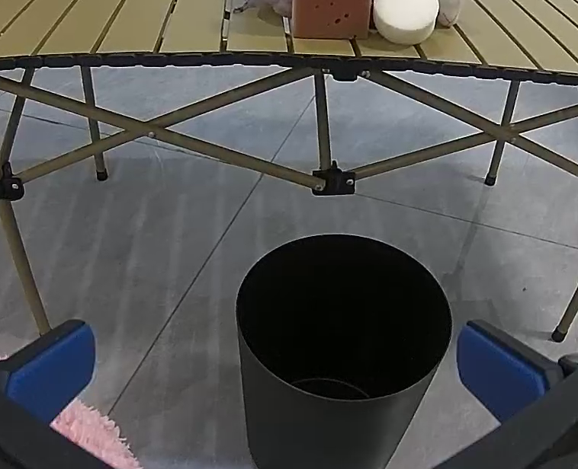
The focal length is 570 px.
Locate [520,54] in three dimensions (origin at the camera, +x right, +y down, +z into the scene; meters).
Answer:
(0.231, -0.175, 0.512)

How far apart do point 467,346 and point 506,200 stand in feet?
3.574

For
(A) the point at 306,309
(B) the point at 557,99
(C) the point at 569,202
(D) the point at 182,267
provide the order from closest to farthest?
(A) the point at 306,309 → (D) the point at 182,267 → (C) the point at 569,202 → (B) the point at 557,99

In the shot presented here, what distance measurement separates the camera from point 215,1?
575mm

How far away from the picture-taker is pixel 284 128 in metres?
1.299

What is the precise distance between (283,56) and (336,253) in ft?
0.819

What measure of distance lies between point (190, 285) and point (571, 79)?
66.6cm

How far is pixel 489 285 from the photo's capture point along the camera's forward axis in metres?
0.958

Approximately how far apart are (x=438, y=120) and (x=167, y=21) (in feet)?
3.161

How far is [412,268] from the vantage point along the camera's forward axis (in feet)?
2.001

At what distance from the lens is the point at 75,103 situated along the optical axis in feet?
1.817

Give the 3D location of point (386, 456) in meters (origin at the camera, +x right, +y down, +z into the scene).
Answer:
(0.115, 0.263, 0.630)

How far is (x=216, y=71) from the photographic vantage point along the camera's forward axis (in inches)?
59.05

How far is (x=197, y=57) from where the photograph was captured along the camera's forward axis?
47.4cm

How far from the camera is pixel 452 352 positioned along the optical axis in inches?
33.56

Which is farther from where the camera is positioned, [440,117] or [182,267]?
[440,117]

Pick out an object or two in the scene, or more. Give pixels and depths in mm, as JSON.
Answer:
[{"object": "bin", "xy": [344, 363], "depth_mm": 769}, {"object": "table", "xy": [98, 13], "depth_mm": 549}]
